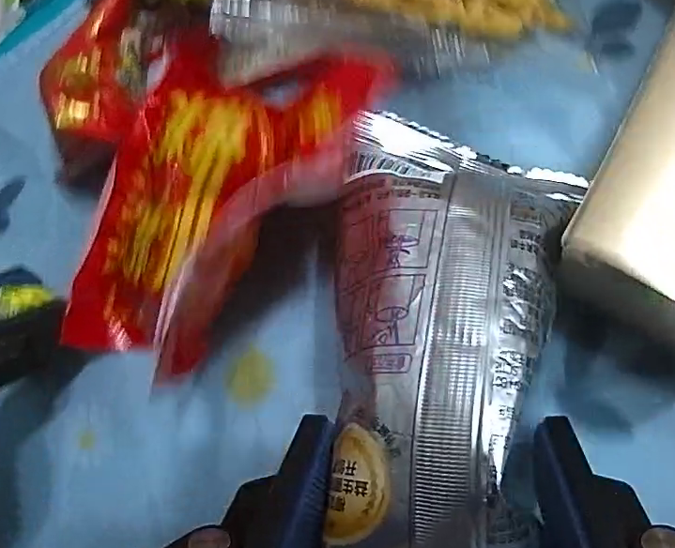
Give the depth of the silver snack packet at (x=439, y=313) relative to the camera.
9.9 centimetres
So how far away from us is the lollipop at (x=12, y=299) in this picture?
16.3 centimetres
Is the spot at (x=605, y=493) or the spot at (x=300, y=277) the nearer one?
the spot at (x=605, y=493)
As seen in the photo, which lies farther from the camera: the spot at (x=260, y=289) or the spot at (x=655, y=412)?
the spot at (x=260, y=289)
Is the spot at (x=206, y=50) nearer the camera than the spot at (x=571, y=231) is?
nope
If I'm looking through this camera, how far away is the spot at (x=556, y=85)?
14.7 centimetres
